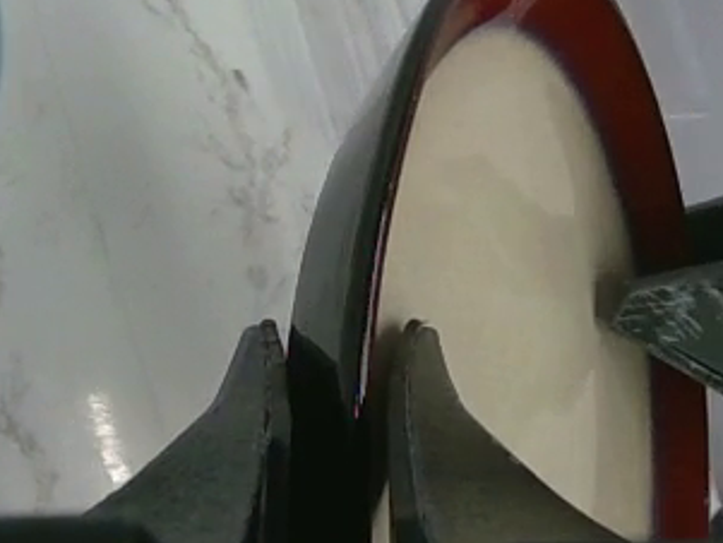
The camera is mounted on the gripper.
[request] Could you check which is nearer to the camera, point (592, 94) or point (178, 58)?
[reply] Point (592, 94).
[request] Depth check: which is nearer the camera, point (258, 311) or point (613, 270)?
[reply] Point (613, 270).
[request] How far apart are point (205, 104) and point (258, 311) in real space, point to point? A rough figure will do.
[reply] 106 mm.
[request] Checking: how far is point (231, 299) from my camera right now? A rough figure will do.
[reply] 446 mm.
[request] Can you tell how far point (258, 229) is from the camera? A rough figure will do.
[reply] 470 mm.
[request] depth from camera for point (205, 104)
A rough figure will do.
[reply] 466 mm.
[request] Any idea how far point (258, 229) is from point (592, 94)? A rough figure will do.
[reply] 258 mm.
